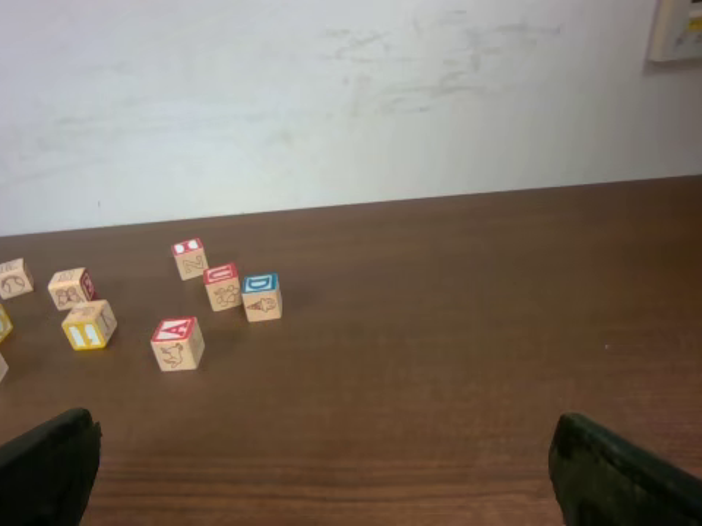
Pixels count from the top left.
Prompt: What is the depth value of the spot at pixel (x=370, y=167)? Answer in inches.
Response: 24.0 inches

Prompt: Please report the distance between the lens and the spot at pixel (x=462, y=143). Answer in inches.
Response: 23.5 inches

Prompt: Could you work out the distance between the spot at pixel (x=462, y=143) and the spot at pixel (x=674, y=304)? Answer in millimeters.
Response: 295 millimeters

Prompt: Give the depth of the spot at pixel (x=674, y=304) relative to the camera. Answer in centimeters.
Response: 40.1 centimeters

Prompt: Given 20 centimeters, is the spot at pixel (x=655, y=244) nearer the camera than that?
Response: Nope

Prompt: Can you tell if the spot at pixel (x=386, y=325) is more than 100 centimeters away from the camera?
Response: Nope

